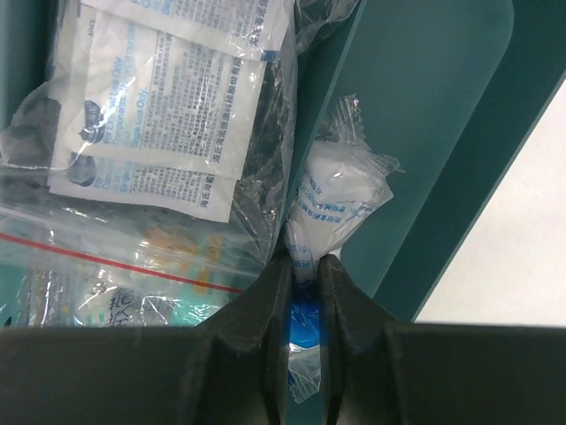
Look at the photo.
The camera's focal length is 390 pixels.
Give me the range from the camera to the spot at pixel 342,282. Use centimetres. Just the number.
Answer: 10.6
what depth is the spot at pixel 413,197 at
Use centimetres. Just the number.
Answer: 15.9
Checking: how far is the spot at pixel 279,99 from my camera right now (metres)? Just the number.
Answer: 0.108
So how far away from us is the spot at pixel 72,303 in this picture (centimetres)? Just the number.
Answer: 13.1
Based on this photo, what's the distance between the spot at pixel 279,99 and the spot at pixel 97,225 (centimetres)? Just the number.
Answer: 6.0
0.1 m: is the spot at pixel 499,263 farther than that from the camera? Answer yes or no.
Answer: Yes
